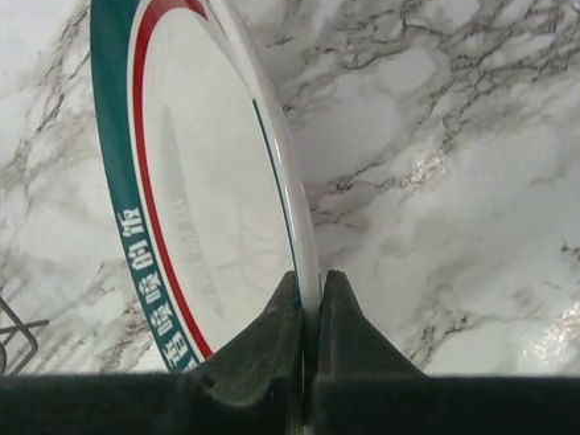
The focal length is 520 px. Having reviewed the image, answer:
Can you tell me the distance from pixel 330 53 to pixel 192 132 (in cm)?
12.7

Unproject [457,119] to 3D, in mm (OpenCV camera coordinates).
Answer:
(93, -54, 280)

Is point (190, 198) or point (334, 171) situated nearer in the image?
point (190, 198)

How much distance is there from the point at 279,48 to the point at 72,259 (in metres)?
0.189

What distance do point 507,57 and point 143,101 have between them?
0.624ft

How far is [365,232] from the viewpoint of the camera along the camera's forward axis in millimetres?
294

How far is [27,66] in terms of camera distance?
35.8 centimetres

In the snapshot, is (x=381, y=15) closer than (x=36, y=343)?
Yes

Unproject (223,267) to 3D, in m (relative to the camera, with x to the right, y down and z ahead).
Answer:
(-0.027, 0.021, 0.222)

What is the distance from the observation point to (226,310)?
9.05 inches

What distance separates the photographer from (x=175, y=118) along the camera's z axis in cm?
21.5

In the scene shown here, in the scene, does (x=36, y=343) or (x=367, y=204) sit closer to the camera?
(x=367, y=204)

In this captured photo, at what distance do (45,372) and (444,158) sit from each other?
28.8 cm

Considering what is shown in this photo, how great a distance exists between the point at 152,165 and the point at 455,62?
170 millimetres

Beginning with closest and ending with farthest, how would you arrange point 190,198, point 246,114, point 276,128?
1. point 276,128
2. point 246,114
3. point 190,198

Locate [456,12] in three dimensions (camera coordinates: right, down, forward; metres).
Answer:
(0.093, -0.114, 0.280)

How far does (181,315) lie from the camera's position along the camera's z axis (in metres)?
0.258

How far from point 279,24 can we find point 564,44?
161 mm

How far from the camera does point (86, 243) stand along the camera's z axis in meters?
0.345

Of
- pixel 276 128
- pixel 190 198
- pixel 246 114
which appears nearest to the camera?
pixel 276 128

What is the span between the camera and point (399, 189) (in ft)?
0.946

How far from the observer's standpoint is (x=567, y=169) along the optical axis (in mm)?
263

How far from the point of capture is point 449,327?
0.921 ft
